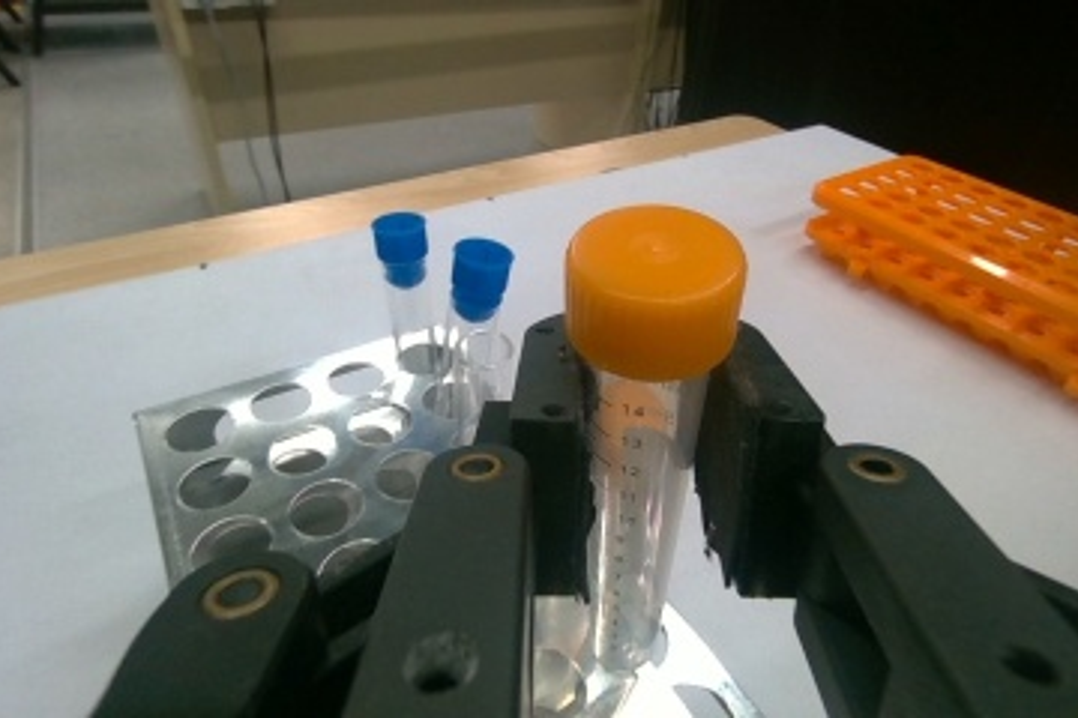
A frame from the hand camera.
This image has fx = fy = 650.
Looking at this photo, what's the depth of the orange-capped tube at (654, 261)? 8.6 centimeters.
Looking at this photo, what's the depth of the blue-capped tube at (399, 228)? 19.0 centimeters.
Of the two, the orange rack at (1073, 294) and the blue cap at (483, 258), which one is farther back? The orange rack.
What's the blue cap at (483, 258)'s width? 1.4 centimeters.
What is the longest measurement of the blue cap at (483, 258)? 2.1 centimeters.
